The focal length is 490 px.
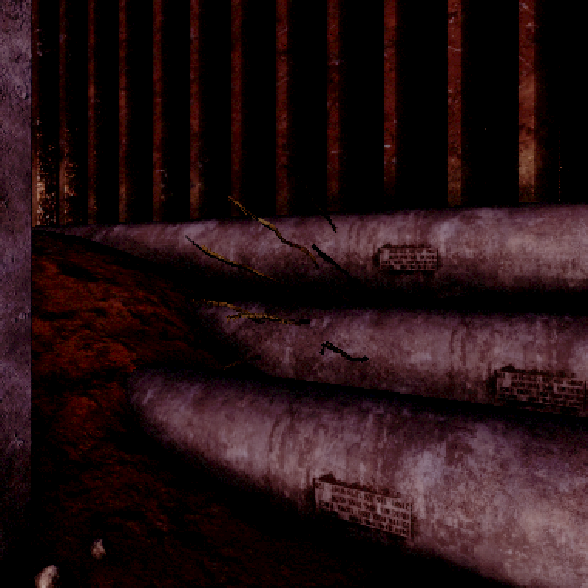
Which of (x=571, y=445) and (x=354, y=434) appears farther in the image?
(x=354, y=434)

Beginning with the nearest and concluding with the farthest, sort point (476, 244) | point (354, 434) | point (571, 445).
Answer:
point (571, 445) < point (354, 434) < point (476, 244)

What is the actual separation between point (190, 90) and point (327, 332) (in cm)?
323

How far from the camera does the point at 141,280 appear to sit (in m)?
3.89

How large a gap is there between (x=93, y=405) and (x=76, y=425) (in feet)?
0.52

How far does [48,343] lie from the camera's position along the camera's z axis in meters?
3.02

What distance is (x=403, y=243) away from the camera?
3564 mm

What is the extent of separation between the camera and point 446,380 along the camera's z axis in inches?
116

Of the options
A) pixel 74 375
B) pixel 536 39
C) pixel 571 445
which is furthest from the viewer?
pixel 536 39

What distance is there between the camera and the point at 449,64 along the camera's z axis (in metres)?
4.04

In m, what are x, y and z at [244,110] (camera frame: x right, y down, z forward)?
(-0.51, -1.84, 4.78)

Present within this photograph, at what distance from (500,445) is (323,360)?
1.34 metres

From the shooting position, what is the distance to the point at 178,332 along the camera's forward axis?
3367 millimetres

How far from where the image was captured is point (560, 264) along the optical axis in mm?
3230

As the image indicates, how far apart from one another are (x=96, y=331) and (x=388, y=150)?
2.79 meters

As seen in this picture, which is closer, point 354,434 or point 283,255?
point 354,434

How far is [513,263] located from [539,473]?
1.70 m

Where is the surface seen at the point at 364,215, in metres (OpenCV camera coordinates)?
(0.52, -0.61, 3.80)

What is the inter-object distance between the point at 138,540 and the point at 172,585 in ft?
0.80

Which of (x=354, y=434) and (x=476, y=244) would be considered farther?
(x=476, y=244)

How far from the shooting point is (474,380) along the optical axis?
2.89 metres

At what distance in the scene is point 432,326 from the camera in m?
3.04

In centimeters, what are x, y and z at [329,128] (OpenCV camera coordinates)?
(30, -151, 444)
